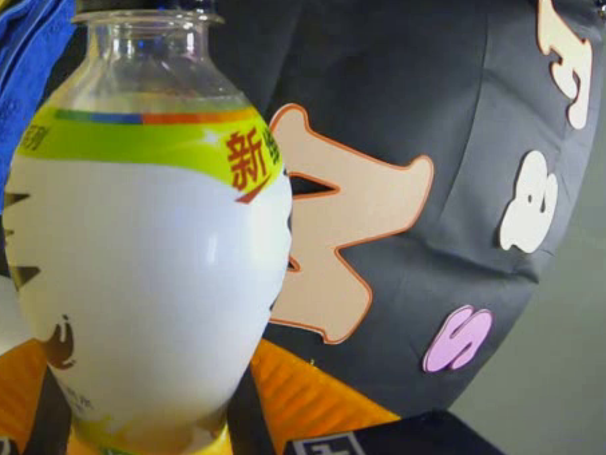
distance camera to the spot at (x=401, y=147): 689 millimeters
distance camera to the spot at (x=371, y=134): 657 millimeters
distance camera to the spot at (x=189, y=269): 71 millimeters
